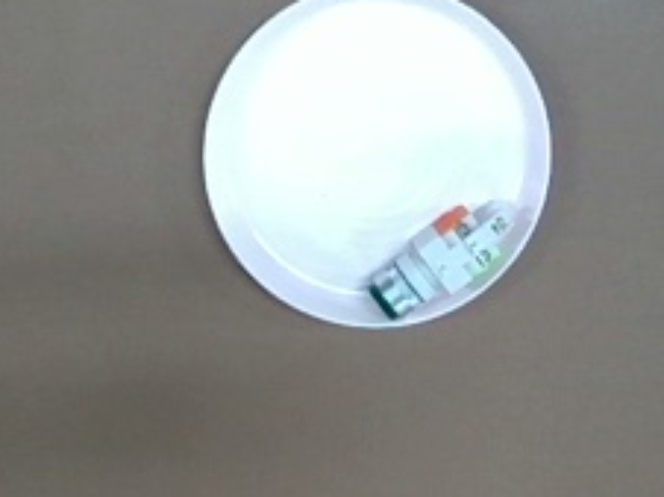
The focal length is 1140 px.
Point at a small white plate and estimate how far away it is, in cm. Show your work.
Position in the image: (377, 107)
Endpoints: (204, 155), (550, 155)
Apparent size = 550 - 204 = 346 px
Real size ~ 18.6 cm
Depth = focal length * real size / apparent size = 1140 * 18.6 / 346 = 61.3 cm
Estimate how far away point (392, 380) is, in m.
0.64
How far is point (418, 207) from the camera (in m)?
0.62
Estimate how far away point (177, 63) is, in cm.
62.2
